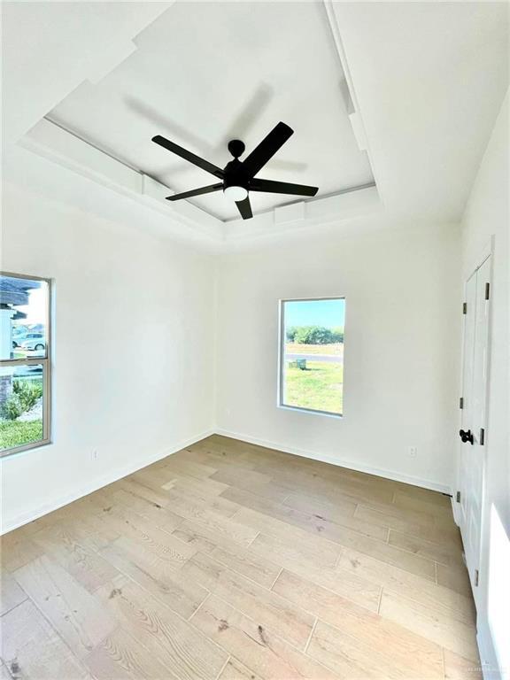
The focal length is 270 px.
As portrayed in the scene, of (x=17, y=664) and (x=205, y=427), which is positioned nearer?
(x=17, y=664)

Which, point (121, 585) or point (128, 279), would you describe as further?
point (128, 279)

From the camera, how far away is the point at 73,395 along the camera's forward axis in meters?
2.66

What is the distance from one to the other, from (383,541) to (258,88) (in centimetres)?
325

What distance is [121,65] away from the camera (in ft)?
4.88

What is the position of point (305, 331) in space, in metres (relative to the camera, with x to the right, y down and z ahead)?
(0.70, -0.12, 3.75)

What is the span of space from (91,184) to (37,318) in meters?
1.25

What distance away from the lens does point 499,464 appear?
1222mm

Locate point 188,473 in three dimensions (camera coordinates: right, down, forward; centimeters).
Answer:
(-77, 154, 316)

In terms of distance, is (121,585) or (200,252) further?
(200,252)

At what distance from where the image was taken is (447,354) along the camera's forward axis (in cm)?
281

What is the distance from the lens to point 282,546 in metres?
2.09

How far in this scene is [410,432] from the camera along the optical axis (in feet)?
9.82

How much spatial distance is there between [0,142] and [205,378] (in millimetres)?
3259

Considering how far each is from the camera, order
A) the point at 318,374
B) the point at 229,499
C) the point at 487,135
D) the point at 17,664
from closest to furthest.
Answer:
1. the point at 17,664
2. the point at 487,135
3. the point at 229,499
4. the point at 318,374

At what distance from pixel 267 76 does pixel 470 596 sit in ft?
10.8

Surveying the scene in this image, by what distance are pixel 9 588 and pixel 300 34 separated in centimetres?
351

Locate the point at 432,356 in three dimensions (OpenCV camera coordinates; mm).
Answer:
(1865, 172, 2877)

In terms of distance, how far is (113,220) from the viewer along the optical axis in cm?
288

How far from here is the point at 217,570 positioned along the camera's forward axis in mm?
1863

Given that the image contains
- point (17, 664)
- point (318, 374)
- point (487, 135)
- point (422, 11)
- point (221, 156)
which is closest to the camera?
point (422, 11)

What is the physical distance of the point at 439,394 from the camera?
2848 millimetres

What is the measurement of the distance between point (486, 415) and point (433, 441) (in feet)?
5.61
